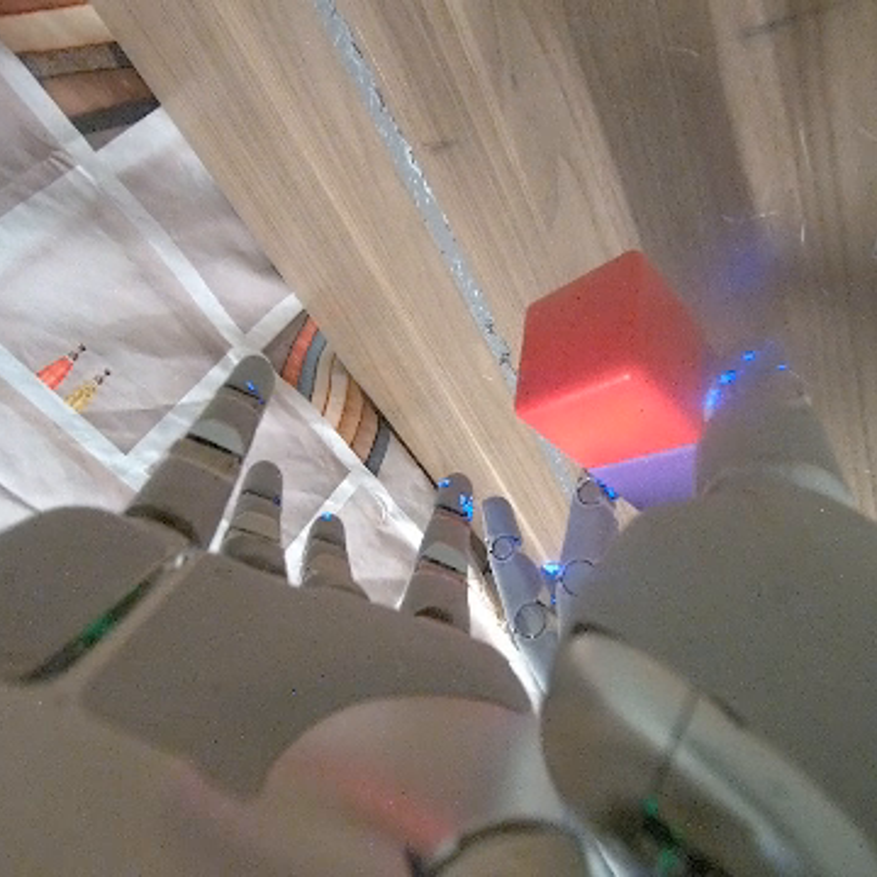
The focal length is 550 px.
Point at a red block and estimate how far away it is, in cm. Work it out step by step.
Pixel: (612, 361)
Edge pixels: (527, 420), (698, 327)
Size in the image = √((698 - 527)² + (420 - 327)²) = 195 px
Actual size ≈ 5.6 cm
Depth = focal length × actual size / size in the image = 550 × 5.6 / 195 = 15.8 cm
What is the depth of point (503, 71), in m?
0.226
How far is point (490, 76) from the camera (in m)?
0.232
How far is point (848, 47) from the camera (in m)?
0.152
